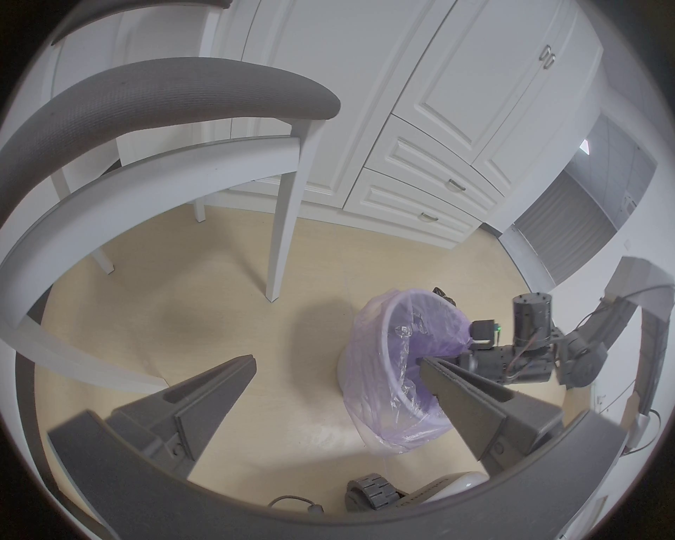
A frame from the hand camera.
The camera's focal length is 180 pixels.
Which is closest to the camera between the surface at [481, 168] and the surface at [422, 338]?
The surface at [422, 338]
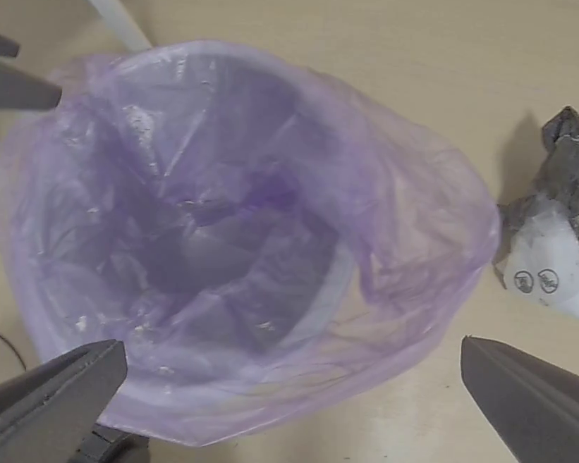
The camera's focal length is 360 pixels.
Which is closest to the camera between the surface at [314, 442] and the surface at [10, 363]?
The surface at [314, 442]
